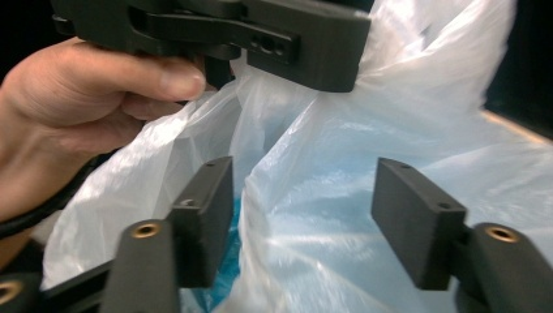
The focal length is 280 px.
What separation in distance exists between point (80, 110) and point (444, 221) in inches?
6.99

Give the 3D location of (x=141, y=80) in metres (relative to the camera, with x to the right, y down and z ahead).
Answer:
(-0.065, -0.037, 0.136)

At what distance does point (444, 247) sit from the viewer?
0.241 feet

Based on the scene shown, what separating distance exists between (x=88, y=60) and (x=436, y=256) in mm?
164

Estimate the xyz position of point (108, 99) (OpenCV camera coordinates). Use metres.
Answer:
(-0.093, -0.031, 0.156)

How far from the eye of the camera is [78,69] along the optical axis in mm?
138

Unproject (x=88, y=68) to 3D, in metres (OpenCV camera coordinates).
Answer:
(-0.091, -0.043, 0.137)

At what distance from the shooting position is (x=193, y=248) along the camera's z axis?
7.6 centimetres

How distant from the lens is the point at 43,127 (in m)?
0.166

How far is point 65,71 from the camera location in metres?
0.139

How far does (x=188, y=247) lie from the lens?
0.247ft

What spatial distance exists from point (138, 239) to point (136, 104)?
0.132 m

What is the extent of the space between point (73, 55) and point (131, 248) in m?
0.122

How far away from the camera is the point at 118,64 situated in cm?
13.4

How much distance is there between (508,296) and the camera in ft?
0.175

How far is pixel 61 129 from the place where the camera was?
0.170 metres
